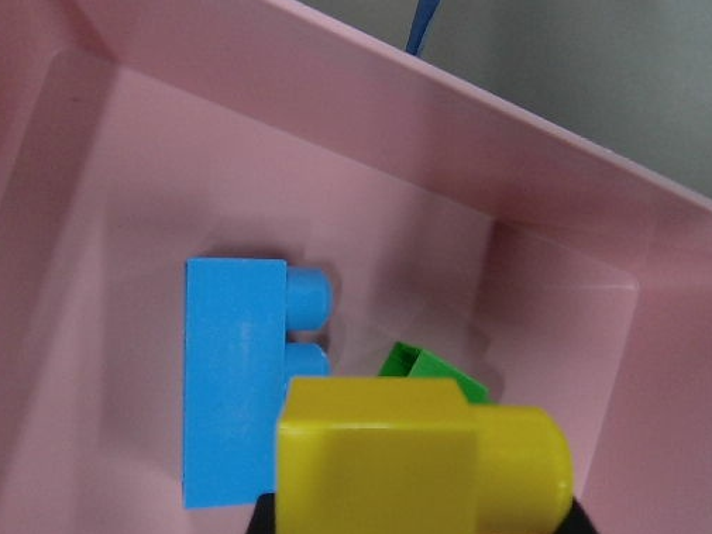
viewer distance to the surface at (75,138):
267 mm.
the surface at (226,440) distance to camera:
252 mm.
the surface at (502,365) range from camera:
327 mm.
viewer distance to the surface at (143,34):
235 mm.
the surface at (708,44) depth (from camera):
365 mm.
